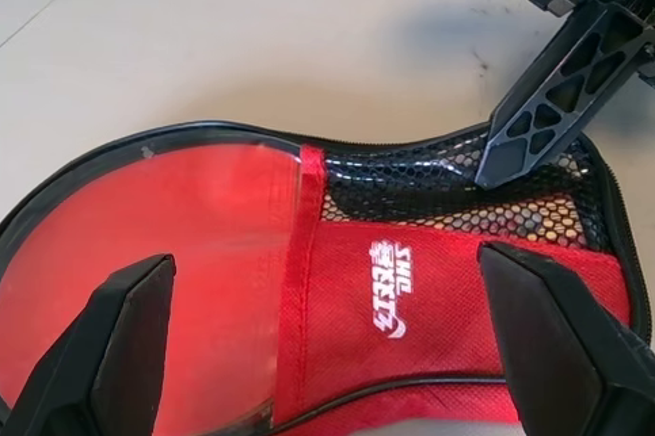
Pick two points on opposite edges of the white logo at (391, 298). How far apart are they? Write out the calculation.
True size ≈ 3.9 cm
Endpoints: (390, 241), (393, 337)
Size in pixels = sqrt((393 - 390)^2 + (337 - 241)^2) = 96 px
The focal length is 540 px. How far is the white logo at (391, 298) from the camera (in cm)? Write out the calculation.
Distance = focal length * true size / size in pixels = 540 * 3.9 / 96 = 21.9 cm
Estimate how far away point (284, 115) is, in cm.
31.3
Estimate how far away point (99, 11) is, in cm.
42.8
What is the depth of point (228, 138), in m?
0.282
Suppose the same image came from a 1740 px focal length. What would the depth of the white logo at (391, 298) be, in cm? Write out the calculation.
Distance = focal length * true size / size in pixels = 1740 * 3.9 / 96 = 70.7 cm
